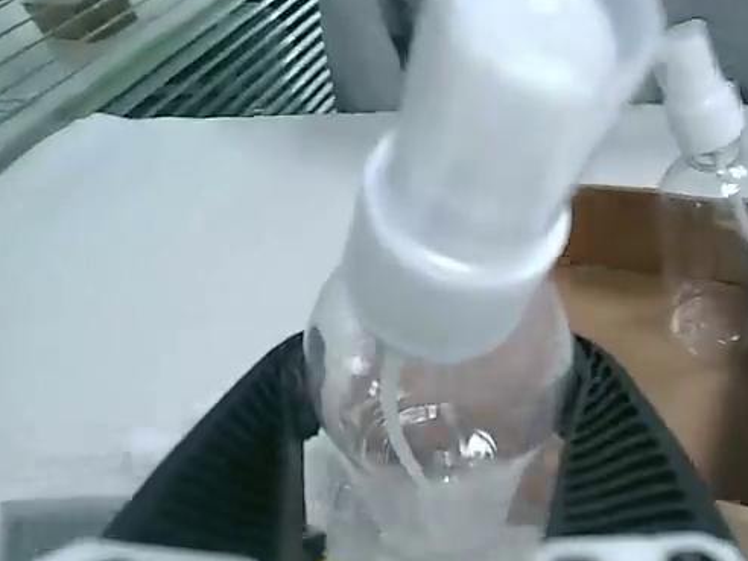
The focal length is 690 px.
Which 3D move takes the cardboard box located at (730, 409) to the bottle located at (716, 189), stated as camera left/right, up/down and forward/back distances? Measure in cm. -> Left 2.1 cm, then up 9.1 cm, then back 3.6 cm.
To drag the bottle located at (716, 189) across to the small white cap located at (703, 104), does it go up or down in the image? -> Up.
